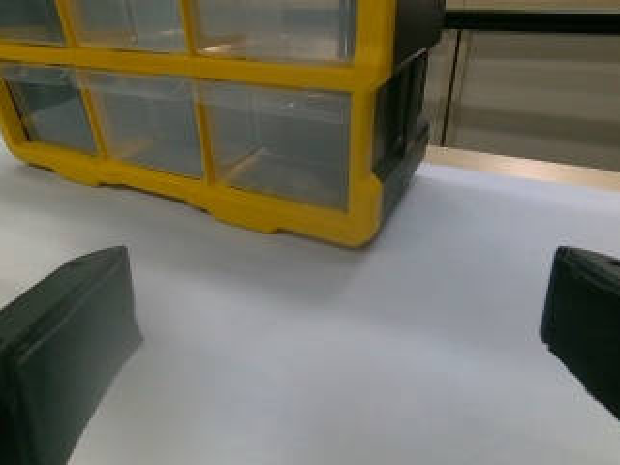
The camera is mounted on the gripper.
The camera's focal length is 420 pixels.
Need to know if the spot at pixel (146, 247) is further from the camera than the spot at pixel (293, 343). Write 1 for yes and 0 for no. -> 1
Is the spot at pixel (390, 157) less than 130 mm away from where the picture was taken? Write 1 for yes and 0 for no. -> 0
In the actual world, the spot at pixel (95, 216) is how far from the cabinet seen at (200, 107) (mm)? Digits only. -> 128
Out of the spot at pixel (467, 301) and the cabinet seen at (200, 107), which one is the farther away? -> cabinet seen at (200, 107)
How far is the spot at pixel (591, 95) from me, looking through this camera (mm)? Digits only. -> 1313
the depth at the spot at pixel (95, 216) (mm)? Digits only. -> 336
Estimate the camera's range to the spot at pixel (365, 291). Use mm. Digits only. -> 251
